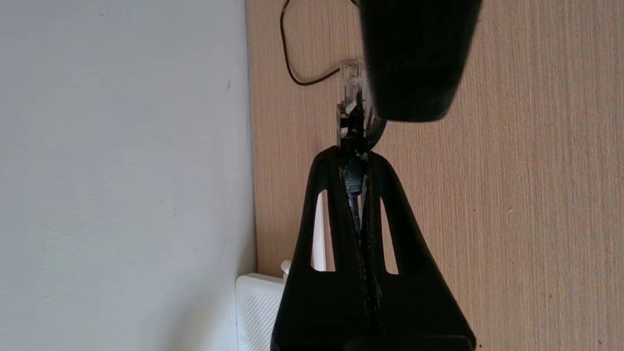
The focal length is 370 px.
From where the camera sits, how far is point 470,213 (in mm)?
321

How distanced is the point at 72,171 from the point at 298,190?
23.3cm

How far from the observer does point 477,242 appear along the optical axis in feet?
1.042

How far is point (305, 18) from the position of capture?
44.2 centimetres

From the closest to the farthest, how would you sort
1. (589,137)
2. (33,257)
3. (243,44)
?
(589,137) < (33,257) < (243,44)

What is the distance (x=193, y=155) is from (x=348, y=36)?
228 millimetres

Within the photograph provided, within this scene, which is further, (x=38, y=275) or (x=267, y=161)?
(x=267, y=161)

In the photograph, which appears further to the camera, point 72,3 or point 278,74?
point 278,74

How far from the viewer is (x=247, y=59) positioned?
513 mm

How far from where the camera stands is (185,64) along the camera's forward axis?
1.474ft

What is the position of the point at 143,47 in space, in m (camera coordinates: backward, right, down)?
(-0.415, -0.188, -0.142)

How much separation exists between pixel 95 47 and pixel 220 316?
337mm

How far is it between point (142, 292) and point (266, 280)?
0.137 metres

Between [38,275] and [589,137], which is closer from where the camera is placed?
[589,137]

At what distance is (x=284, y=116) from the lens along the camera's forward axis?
0.462 m

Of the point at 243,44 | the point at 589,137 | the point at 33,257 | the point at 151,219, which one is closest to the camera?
the point at 589,137

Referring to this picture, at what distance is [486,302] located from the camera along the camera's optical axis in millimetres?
315

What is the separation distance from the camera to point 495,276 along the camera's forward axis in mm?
310

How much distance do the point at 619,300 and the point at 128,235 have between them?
17.15 inches

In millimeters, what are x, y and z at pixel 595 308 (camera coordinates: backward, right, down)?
(-267, 207, 98)

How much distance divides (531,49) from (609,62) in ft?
0.171

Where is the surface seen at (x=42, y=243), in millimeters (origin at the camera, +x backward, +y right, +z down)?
(-341, -246, 62)

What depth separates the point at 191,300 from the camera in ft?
1.452
